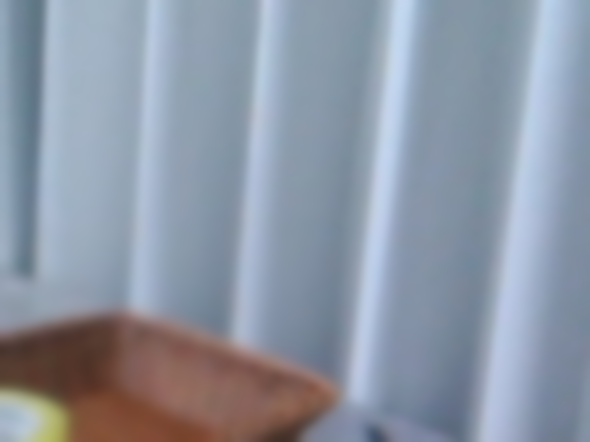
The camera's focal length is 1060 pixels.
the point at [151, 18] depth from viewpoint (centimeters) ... 94.9
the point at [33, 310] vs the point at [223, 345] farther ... point at [33, 310]
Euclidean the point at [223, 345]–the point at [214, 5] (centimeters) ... 31.6
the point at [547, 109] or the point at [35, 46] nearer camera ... point at [547, 109]
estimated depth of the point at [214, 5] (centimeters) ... 94.0
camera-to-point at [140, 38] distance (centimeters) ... 102.3
